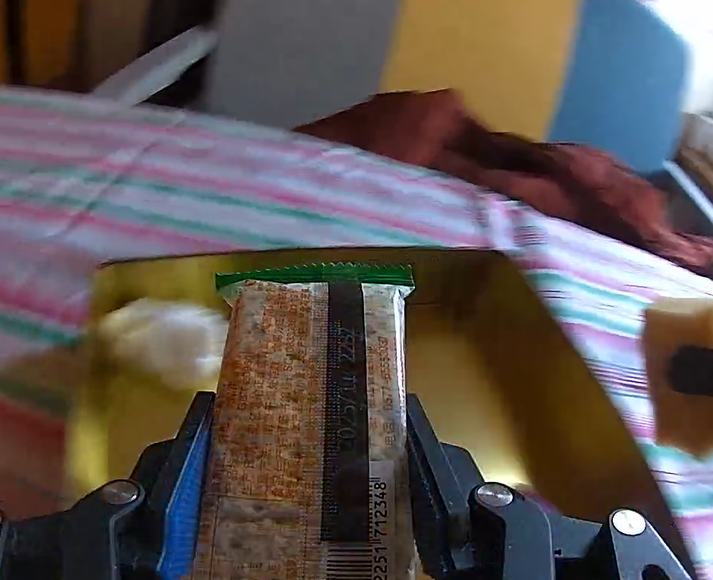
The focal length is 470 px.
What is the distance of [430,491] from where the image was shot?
0.281ft

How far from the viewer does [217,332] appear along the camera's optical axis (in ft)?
0.814

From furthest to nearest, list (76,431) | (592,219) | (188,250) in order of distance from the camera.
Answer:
(592,219)
(188,250)
(76,431)

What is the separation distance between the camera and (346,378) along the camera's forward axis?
0.365ft

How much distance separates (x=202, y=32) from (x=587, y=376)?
95.8cm

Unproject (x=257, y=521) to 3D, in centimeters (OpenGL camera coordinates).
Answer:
(-1.9, -4.7, -8.5)

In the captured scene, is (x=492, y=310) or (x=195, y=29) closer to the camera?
(x=492, y=310)

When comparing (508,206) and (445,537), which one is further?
(508,206)

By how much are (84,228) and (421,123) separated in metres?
0.438

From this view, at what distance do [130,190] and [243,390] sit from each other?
330mm

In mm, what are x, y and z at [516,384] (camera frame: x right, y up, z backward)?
(110, -64, -301)

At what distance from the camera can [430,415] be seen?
0.885 ft

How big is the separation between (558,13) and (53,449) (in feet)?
3.623

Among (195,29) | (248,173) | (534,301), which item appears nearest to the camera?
(534,301)

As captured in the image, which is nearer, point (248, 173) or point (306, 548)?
point (306, 548)

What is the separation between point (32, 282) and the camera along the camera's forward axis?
0.882ft

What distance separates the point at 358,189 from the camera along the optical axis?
44.0cm

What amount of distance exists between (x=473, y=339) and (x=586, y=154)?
477mm

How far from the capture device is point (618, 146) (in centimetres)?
94.4

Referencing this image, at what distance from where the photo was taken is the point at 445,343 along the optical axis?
0.316 metres

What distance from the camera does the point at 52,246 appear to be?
11.72 inches

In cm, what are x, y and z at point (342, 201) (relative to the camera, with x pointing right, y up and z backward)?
(-1.2, 8.0, -41.9)

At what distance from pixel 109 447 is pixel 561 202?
23.34 inches
